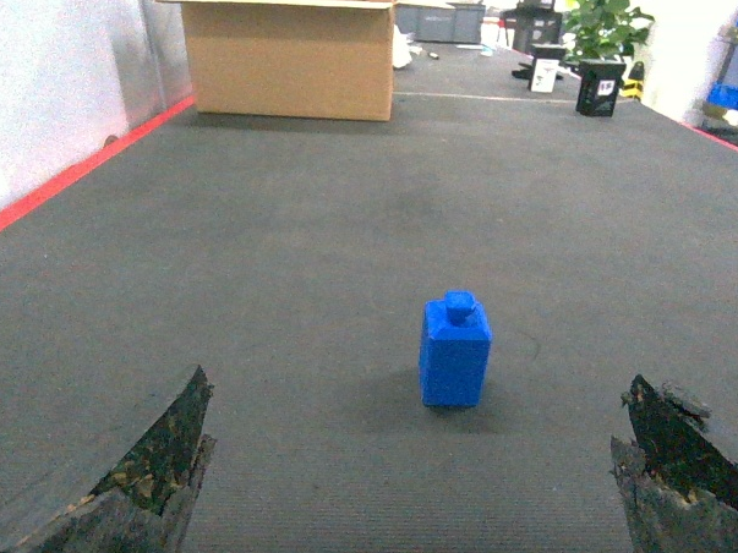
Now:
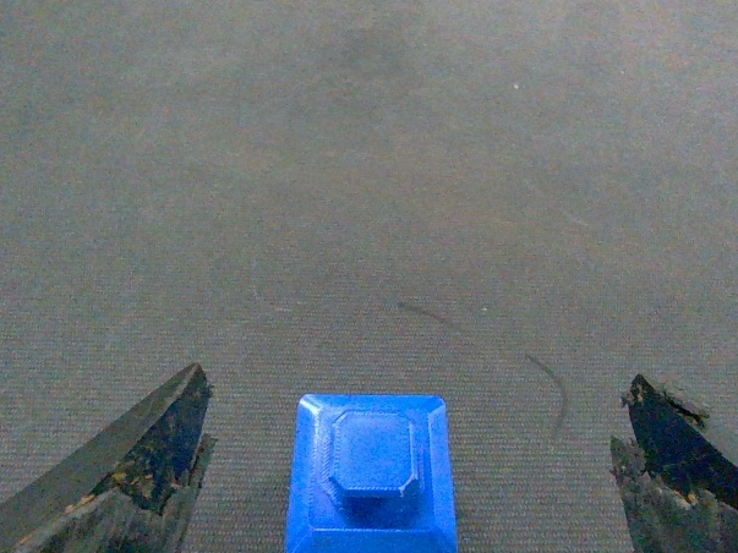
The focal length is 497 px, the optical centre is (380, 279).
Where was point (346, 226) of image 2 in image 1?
[416, 280]
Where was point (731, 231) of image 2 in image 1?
[623, 283]
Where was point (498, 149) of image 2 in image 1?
[493, 249]
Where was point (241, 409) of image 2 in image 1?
[380, 345]
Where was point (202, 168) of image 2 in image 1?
[332, 255]
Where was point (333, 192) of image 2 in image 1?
[406, 266]
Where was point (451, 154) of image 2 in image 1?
[467, 251]
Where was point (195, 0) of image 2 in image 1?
[302, 177]
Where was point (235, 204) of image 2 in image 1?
[355, 271]
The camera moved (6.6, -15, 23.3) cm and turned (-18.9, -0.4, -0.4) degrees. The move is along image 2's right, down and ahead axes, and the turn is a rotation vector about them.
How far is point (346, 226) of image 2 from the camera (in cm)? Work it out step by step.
In image 1: (416, 280)
Lens distortion: small
Corrected for the turn = (416, 280) rotated by (18.9, 0.4, 0.4) degrees = (422, 110)
Disparity in y = 110 − 226 = -116 px
Pixels from centre = 110 − 279 = -169 px
Depth = (focal length × move down − pixels from centre × move ahead) / disparity = (497 × (-15) − (-169) × 23.3) / (-116) = (-7455 − (-3937.7)) / (-116) = -3517.3 / (-116) = 30.3 cm
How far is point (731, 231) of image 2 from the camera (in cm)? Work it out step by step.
In image 1: (623, 283)
Lens distortion: small
Corrected for the turn = (623, 283) rotated by (18.9, 0.4, 0.4) degrees = (641, 115)
Disparity in y = 115 − 231 = -116 px
Pixels from centre = 115 − 279 = -164 px
Depth = (focal length × move down − pixels from centre × move ahead) / disparity = (497 × (-15) − (-164) × 23.3) / (-116) = (-7455 − (-3821.2)) / (-116) = -3633.8 / (-116) = 31.3 cm
